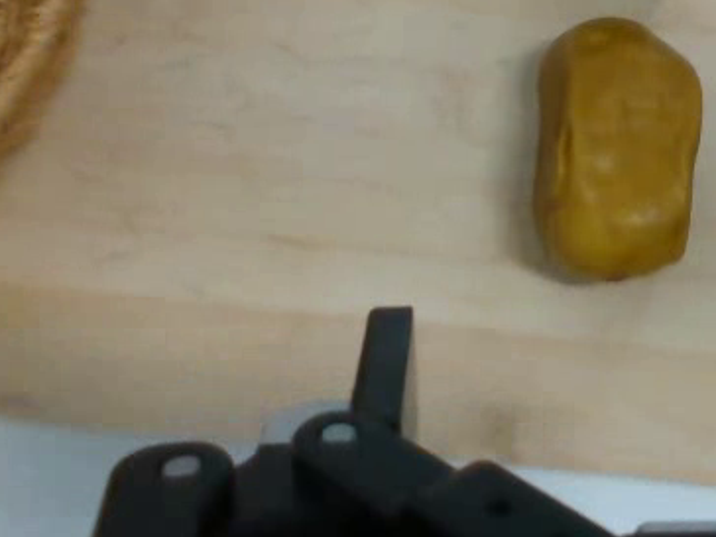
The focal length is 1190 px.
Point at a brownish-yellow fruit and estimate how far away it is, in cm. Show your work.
Position in the image: (618, 93)
Endpoints: (612, 279), (624, 19)
Size in pixels = sqrt((624 - 612)**2 + (279 - 19)**2) = 260 px
Physical size ~ 8.6 cm
Depth = focal length * physical size / size in pixels = 1190 * 8.6 / 260 = 39.4 cm
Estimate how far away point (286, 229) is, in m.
0.41
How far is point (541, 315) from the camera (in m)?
0.40
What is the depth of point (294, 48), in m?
0.43
